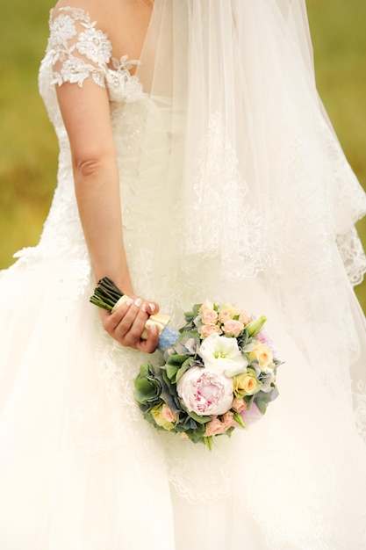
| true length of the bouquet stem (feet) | 0.6 |
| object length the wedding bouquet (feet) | 1.2 |
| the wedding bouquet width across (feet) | 0.8 |
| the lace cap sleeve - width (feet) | 0.4 |
